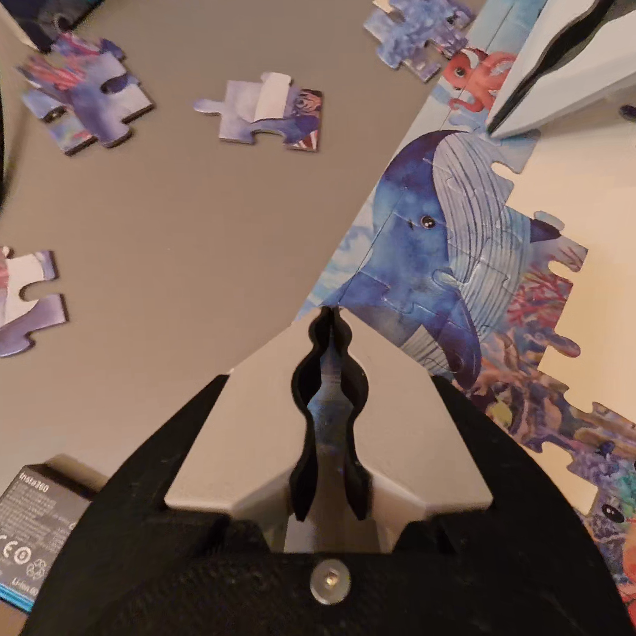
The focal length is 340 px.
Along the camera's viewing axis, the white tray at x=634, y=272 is sixteen centimetres out.
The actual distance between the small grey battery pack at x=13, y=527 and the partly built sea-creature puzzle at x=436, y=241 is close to twenty-one centimetres.
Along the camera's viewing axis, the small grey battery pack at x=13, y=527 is twelve centimetres out.
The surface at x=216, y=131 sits eighteen centimetres from the camera.
